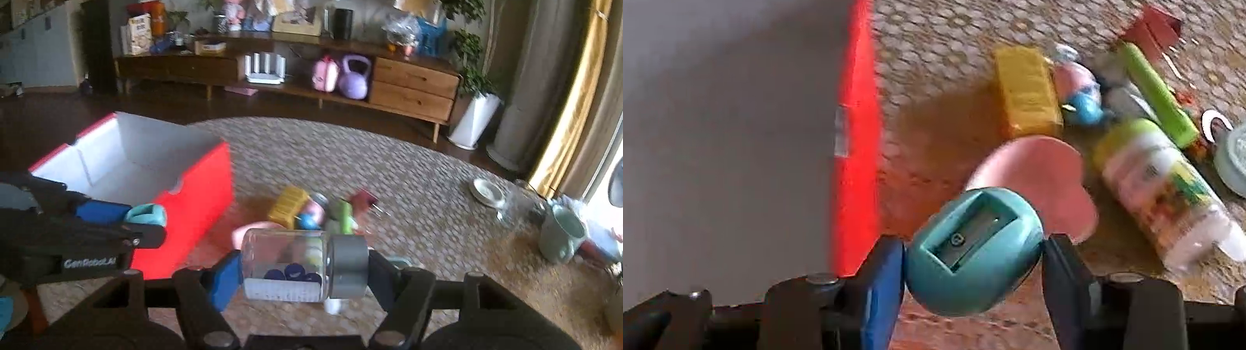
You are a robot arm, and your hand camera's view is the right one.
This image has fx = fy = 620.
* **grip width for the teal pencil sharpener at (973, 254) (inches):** 1.4
